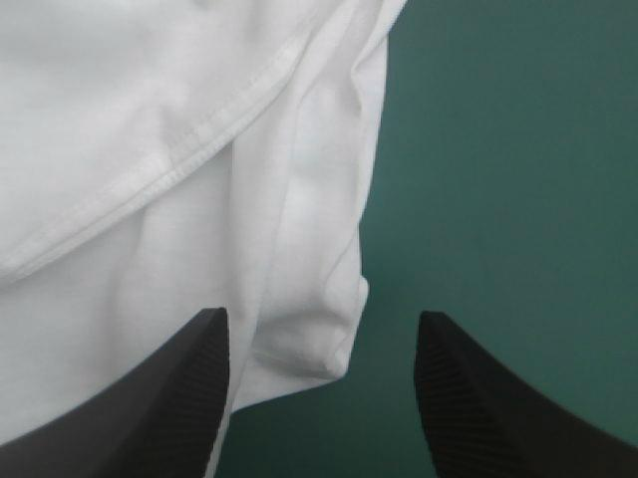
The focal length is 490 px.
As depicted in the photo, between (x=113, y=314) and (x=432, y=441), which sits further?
(x=113, y=314)

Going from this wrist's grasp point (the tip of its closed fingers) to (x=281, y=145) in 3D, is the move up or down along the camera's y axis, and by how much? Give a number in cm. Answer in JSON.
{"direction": "up", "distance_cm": 5.4}

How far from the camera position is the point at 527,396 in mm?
82

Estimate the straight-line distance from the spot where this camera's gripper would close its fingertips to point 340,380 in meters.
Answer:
0.06

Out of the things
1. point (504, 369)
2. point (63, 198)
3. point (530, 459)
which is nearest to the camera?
point (530, 459)

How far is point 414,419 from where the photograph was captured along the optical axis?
0.581 ft

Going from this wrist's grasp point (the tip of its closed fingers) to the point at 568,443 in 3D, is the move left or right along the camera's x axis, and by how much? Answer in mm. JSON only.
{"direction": "right", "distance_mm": 33}

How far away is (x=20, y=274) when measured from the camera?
150 millimetres

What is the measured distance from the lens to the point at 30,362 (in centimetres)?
15.9

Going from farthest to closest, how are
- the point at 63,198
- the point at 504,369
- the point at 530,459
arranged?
1. the point at 63,198
2. the point at 504,369
3. the point at 530,459

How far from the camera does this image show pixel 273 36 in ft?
0.51

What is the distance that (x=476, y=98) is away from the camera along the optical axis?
0.18 m

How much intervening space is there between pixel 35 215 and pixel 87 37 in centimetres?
5.7

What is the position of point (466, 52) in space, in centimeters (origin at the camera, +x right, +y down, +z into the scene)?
(5.3, -5.9, 17.8)

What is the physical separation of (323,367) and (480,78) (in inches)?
4.60

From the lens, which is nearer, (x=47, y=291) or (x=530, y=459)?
(x=530, y=459)

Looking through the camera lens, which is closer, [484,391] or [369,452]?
[484,391]

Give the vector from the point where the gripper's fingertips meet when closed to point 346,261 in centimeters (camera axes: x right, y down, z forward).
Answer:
(0.8, -1.7, 3.8)

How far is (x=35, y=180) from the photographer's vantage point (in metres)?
0.15

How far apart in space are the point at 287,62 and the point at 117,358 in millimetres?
109

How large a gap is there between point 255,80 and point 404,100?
5.4 cm

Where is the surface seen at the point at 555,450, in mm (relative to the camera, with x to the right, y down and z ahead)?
(32, 31, 66)

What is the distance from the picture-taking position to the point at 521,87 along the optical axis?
0.594 ft

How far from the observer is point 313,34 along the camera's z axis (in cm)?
15.8

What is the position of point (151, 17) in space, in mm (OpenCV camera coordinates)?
(-53, -63, 157)

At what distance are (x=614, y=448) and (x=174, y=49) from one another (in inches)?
5.99

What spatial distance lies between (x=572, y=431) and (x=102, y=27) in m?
0.16
